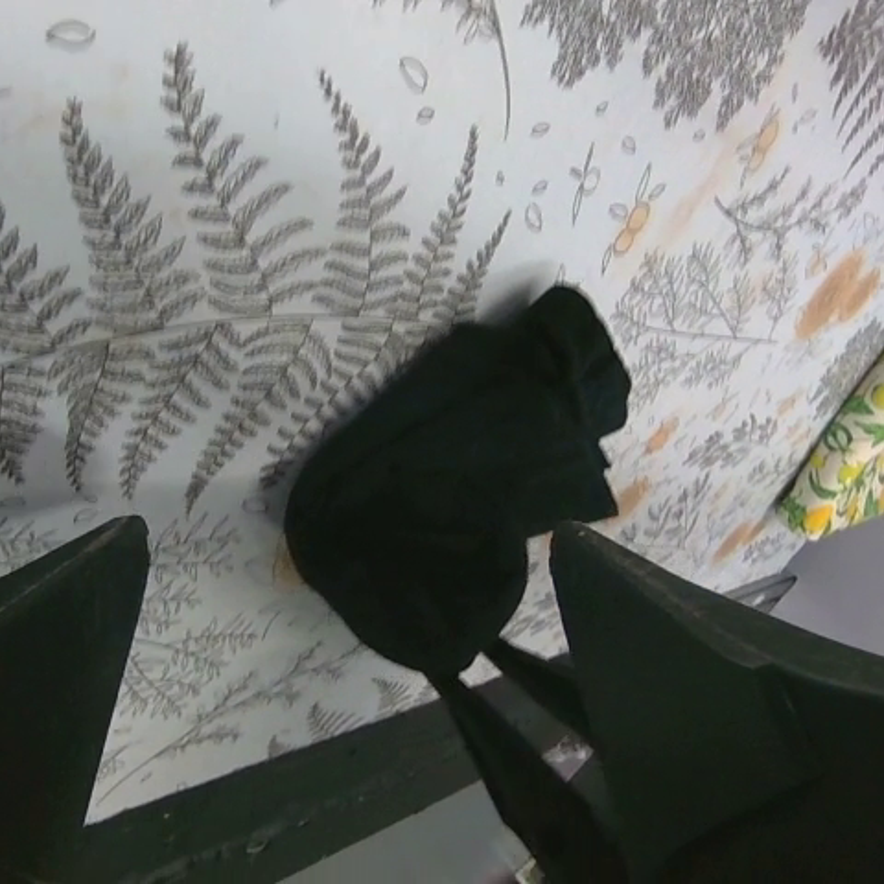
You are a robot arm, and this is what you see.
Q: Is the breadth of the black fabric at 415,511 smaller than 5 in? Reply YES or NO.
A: YES
